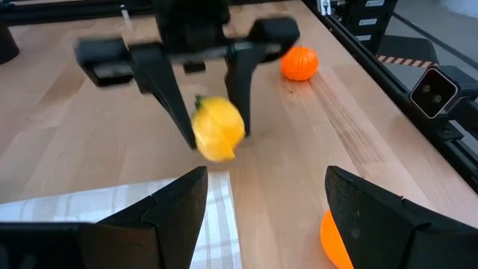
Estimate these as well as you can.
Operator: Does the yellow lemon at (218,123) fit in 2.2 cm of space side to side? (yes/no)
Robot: No
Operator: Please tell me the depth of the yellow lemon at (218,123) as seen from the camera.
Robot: 7.3 in
